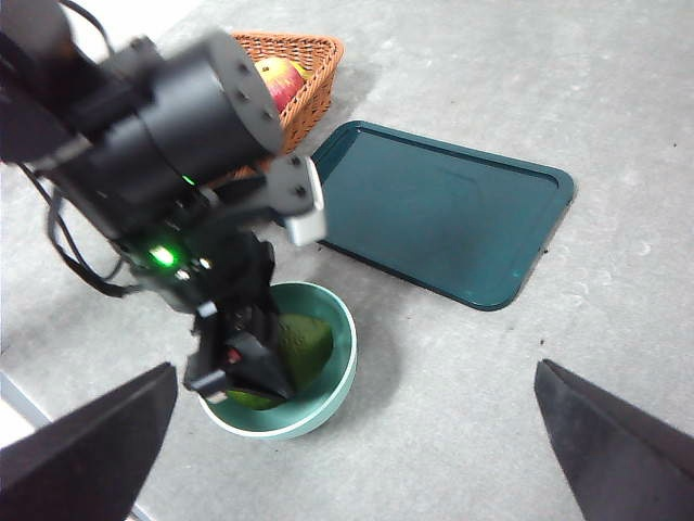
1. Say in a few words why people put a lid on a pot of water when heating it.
To make it boil faster
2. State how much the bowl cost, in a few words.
Can't tell from the photo
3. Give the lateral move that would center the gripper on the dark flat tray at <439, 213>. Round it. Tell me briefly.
Maybe 0.08m to the right.
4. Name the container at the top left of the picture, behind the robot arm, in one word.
Basket
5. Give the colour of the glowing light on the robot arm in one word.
Green
